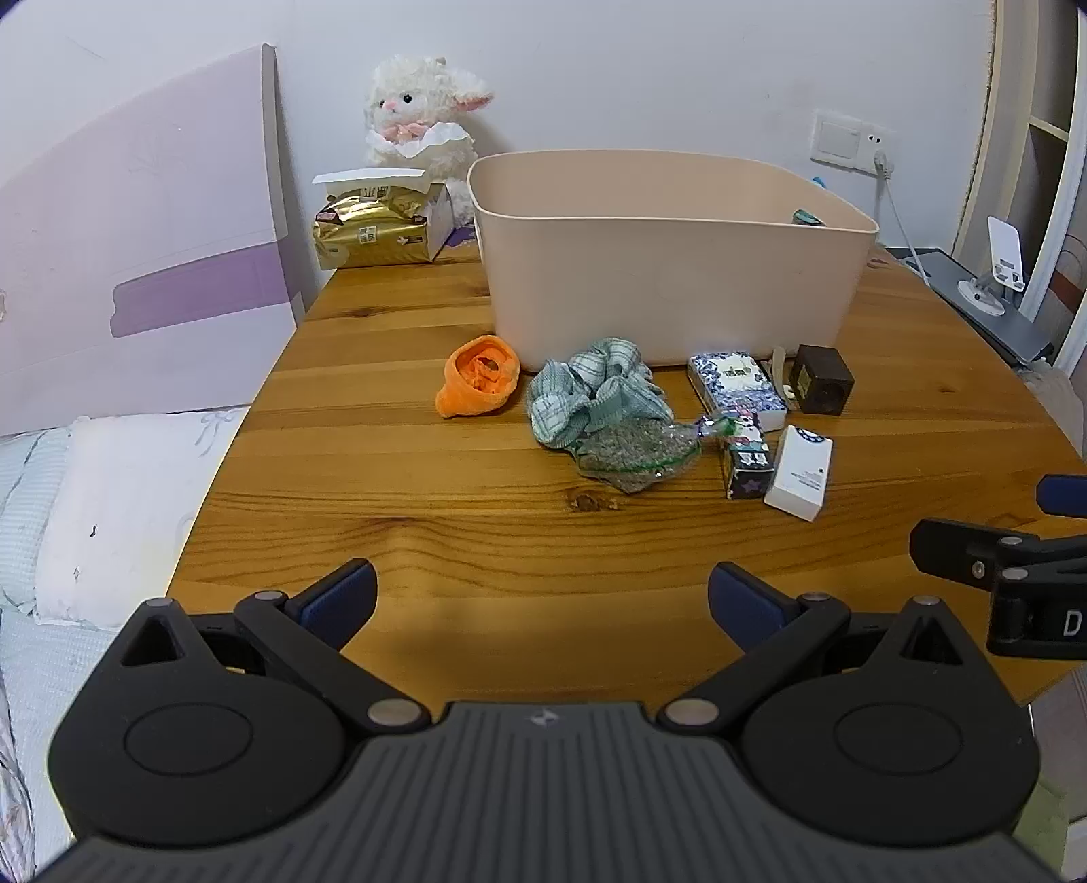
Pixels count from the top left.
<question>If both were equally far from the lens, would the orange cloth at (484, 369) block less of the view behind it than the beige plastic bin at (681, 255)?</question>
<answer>yes</answer>
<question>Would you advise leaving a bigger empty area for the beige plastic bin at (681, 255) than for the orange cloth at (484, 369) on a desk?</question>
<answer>yes</answer>
